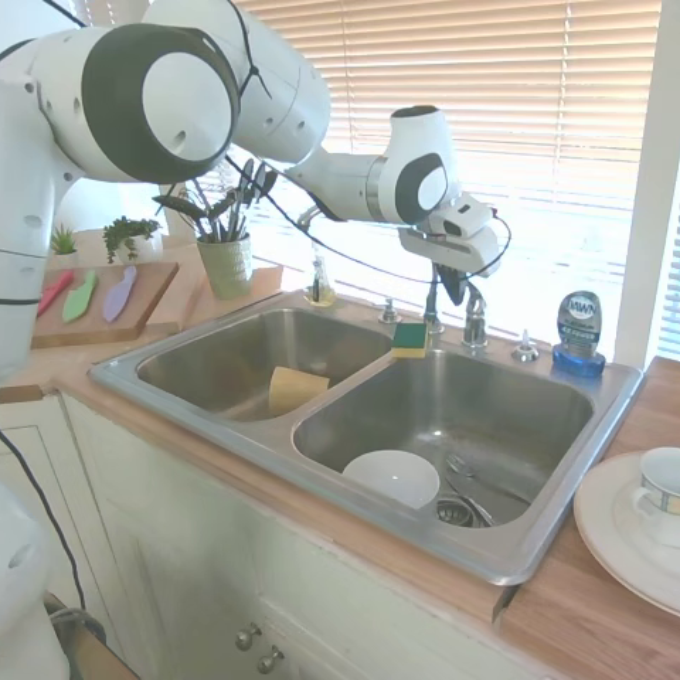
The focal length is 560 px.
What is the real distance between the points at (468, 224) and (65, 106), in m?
0.532
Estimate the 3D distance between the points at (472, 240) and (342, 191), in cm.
20.0
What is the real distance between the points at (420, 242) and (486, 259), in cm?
13.9
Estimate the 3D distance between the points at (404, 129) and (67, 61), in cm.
43.9
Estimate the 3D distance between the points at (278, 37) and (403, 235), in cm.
46.9
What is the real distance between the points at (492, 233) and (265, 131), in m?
0.406
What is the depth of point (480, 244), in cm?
81.7
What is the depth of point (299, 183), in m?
0.720
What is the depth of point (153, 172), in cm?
38.1
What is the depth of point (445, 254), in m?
0.886
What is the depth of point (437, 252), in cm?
90.1
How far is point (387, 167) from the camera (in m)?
0.716
